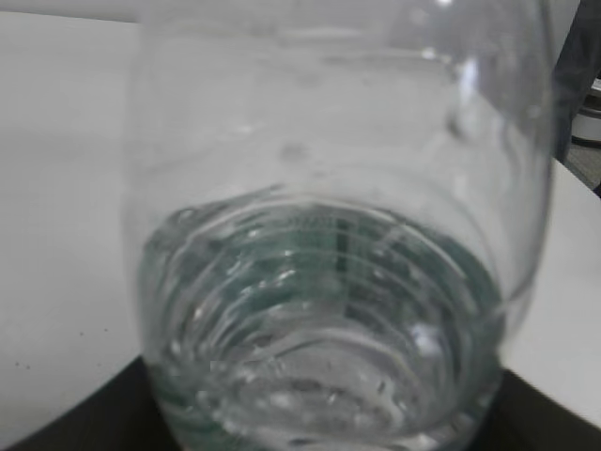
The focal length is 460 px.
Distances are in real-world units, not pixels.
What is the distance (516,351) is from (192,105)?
0.902ft

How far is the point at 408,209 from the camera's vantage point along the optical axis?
10.68 inches

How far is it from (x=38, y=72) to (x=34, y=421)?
13.44 inches

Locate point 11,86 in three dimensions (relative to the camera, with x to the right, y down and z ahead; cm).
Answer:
(-22.8, -9.7, 36.8)

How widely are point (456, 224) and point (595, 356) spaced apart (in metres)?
0.096

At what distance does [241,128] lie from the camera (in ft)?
1.100

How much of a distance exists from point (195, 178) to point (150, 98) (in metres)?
0.124

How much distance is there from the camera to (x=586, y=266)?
0.247m

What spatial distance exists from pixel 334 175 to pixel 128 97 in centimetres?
19.0

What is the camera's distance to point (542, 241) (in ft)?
0.875

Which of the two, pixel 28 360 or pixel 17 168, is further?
pixel 17 168

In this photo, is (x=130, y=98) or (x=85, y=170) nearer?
(x=85, y=170)

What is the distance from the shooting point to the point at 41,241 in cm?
21.8

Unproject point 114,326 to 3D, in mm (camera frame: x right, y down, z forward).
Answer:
(-72, 45, 181)

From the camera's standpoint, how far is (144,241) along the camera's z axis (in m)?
0.223

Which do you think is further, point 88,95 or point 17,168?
point 88,95

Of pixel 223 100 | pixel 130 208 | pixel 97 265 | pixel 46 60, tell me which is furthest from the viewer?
pixel 46 60

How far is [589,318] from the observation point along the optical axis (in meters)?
0.213

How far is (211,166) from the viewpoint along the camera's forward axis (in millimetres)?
288

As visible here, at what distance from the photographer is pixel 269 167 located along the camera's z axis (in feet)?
0.962

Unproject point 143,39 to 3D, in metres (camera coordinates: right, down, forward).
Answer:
(-0.168, -0.181, 0.496)

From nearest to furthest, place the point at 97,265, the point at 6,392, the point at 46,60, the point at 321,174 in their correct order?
the point at 6,392 → the point at 97,265 → the point at 321,174 → the point at 46,60
